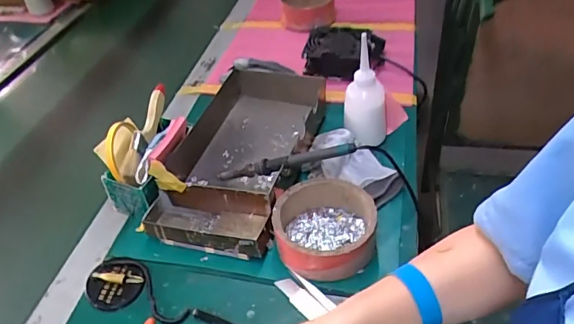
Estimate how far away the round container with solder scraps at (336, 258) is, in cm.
57.0
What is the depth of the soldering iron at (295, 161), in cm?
60.6
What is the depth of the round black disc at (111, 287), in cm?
55.9
